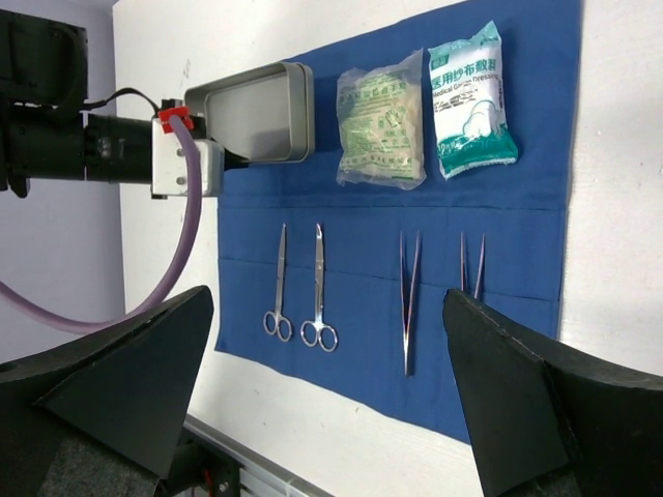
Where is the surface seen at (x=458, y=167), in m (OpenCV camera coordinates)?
(0.093, -0.062, 0.318)

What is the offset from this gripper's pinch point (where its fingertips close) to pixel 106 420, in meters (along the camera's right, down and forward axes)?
(-0.043, 0.018, -0.065)

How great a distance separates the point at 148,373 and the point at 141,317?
15 millimetres

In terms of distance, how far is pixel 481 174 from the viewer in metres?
0.32

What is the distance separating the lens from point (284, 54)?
0.46m

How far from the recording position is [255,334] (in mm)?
515

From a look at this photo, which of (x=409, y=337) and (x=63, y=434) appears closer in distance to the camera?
(x=63, y=434)

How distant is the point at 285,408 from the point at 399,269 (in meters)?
0.24

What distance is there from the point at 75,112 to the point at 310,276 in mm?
259

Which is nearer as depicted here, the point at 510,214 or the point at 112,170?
the point at 510,214

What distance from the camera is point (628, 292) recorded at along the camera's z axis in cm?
26.3

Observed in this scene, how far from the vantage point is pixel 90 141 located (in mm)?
328

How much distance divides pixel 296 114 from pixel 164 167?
0.13 m

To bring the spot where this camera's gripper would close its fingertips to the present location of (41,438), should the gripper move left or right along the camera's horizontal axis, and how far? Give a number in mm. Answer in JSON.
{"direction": "left", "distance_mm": 44}

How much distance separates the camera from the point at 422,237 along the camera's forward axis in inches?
13.97

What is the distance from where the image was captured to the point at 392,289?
37.8 centimetres

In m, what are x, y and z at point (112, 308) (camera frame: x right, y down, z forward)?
(-0.447, 0.121, 0.796)

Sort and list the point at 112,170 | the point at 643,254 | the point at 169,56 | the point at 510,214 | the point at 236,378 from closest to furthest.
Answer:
the point at 643,254, the point at 510,214, the point at 112,170, the point at 236,378, the point at 169,56

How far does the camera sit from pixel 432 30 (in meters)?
0.34

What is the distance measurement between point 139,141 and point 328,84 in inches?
7.49

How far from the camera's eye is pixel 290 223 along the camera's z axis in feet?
1.51

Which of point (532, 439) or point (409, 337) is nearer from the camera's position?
point (532, 439)

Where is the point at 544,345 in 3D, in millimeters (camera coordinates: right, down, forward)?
(46, 22, 90)

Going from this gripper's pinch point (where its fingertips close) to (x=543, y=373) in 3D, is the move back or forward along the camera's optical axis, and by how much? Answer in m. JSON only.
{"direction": "back", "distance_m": 0.074}

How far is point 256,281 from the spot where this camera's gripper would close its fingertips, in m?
0.37

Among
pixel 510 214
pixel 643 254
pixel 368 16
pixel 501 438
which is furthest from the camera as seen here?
pixel 368 16

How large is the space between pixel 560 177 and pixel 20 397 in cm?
30.8
